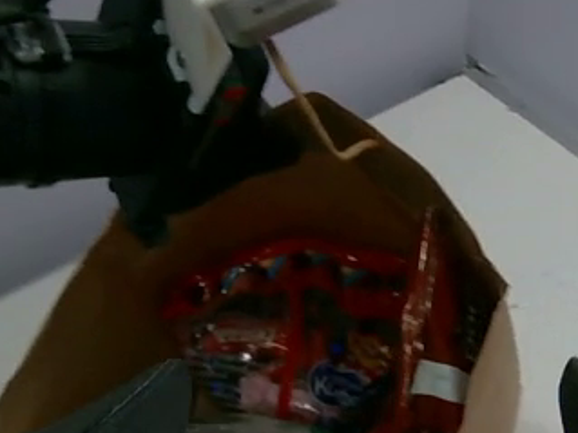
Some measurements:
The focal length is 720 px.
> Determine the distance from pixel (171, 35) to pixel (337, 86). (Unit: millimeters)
That's roughly 630 mm.
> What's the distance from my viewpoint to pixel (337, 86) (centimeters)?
It's about 86.3 cm away.
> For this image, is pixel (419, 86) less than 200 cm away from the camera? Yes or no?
Yes.
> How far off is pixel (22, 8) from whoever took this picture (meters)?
0.252 m or so.
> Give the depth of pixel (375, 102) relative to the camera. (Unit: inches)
That's 36.0 in.
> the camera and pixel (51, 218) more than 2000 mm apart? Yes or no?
No.
